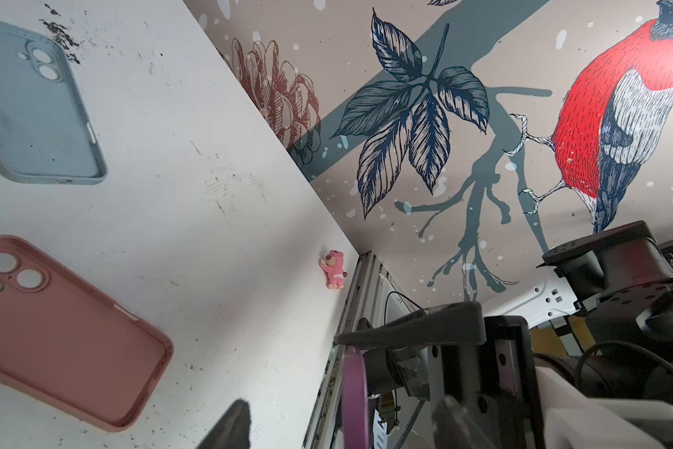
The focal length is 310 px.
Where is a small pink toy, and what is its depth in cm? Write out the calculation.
Pixel: (335, 275)
Edges: (329, 251), (337, 289)
Apparent size = √((337 - 329)² + (289 - 251)²) = 39 px
Physical size ≈ 6.6 cm
Depth = focal length × physical size / apparent size = 310 × 6.6 / 39 = 52.5 cm
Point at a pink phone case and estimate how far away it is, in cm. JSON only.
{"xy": [49, 333], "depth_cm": 22.2}
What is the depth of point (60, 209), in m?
0.260
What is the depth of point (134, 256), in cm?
29.4
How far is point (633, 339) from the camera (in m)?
0.204
